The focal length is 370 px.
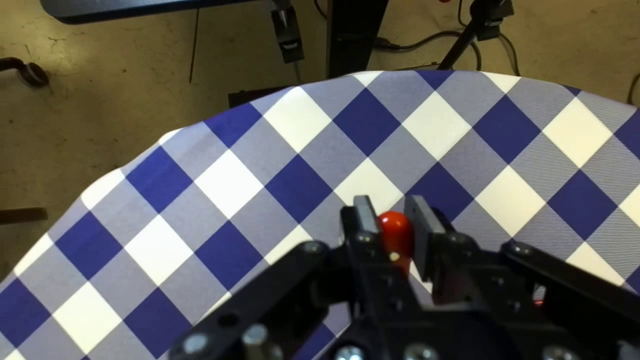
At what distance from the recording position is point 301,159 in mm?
312

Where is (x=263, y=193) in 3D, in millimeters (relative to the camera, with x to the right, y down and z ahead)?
(-47, 11, 311)

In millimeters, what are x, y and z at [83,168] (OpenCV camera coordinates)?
(-688, -34, 1072)

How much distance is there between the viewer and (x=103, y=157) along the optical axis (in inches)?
42.25

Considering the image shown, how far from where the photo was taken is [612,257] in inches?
11.93

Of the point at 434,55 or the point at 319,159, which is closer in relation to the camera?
the point at 319,159

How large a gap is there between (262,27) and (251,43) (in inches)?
2.30

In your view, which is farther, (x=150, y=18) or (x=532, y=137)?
(x=150, y=18)

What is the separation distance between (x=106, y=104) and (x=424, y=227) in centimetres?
117.9

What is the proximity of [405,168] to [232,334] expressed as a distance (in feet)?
0.81

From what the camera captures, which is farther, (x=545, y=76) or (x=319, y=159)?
(x=545, y=76)

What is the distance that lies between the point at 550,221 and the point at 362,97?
0.19 metres

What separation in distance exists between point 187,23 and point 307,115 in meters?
0.96

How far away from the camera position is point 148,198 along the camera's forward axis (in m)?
0.31

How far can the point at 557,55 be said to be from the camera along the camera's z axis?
1064mm

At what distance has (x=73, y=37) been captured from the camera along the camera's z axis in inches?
43.39

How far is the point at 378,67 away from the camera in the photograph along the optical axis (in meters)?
1.08

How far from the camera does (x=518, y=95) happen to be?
0.31 metres

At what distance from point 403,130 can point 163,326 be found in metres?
0.26

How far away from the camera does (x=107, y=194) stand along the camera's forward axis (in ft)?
1.03

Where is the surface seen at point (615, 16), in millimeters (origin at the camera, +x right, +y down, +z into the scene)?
(859, -474, 1065)
